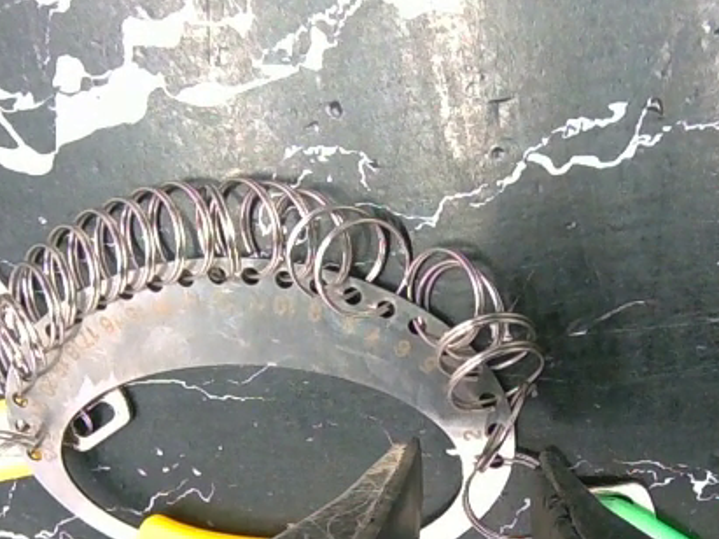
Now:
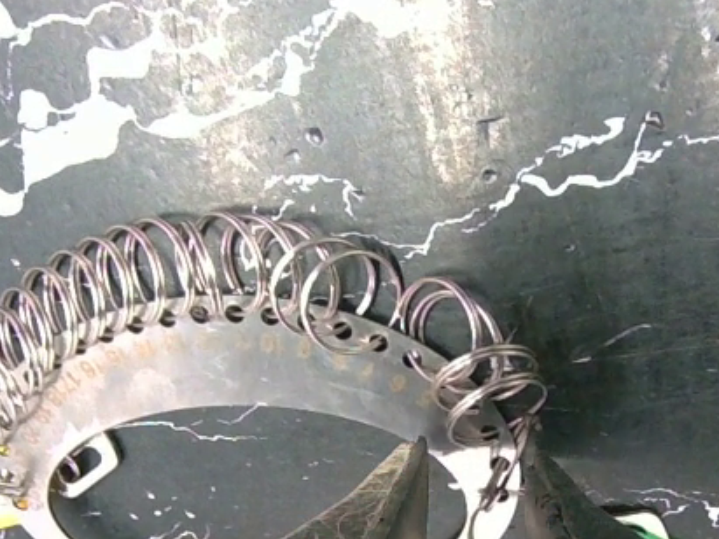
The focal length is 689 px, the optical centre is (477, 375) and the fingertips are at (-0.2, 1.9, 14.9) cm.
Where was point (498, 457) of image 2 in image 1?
[495, 423]
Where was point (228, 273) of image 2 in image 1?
[245, 237]
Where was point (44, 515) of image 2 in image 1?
[57, 466]
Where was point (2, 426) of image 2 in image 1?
[22, 377]
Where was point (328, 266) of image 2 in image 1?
[341, 233]
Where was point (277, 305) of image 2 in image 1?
[292, 269]
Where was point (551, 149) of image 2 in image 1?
[557, 130]
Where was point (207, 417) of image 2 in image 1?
[218, 376]
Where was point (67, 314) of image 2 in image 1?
[90, 270]
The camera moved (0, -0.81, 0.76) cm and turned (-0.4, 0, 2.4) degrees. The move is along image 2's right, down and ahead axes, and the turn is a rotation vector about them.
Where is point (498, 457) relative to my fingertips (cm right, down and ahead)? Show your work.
In image 1: (495, 423)
Lens distortion: small
Corrected for the turn = (495, 423) rotated by (0.4, 0, -2.4) degrees = (497, 417)
Disparity in y = 417 − 457 = -40 px
Pixels from centre = 417 − 375 = 42 px
Depth = (focal length × move down − pixels from centre × move ahead) / disparity = (689 × (-0.81) − 42 × 0.76) / (-40) = (-558.09 − 31.92) / (-40) = -590.01 / (-40) = 14.8 cm
Right of the camera = (x − centre x) × depth / focal length = (498 − 477) × 14.8 / 689 = 0.5 cm
Down from the camera = (y − centre y) × depth / focal length = (457 − 375) × 14.8 / 689 = 1.8 cm
Offset = (right, down, depth) − fingertips = (0.5, 1.8, 14.8) − (-0.2, 1.9, 14.9) = (0.7, -0.1, -0.1) cm
Between the fingers? yes
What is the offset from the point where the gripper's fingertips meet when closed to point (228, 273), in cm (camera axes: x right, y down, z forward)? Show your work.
In image 1: (245, 237)
Lens distortion: small
Corrected for the turn = (245, 237) rotated by (0.4, 0, -2.4) degrees = (239, 242)
Disparity in y = 242 − 273 = -31 px
Pixels from centre = 242 − 375 = -133 px
Depth = (focal length × move down − pixels from centre × move ahead) / disparity = (689 × (-0.81) − (-133) × 0.76) / (-31) = (-558.09 − (-101.08)) / (-31) = -457.01 / (-31) = 14.7 cm
Right of the camera = (x − centre x) × depth / focal length = (228 − 477) × 14.7 / 689 = -5.3 cm
Down from the camera = (y − centre y) × depth / focal length = (273 − 375) × 14.7 / 689 = -2.2 cm
Offset = (right, down, depth) − fingertips = (-5.3, -2.2, 14.7) − (-0.2, 1.9, 14.9) = (-5.1, -4.1, -0.2) cm
Between the fingers? no
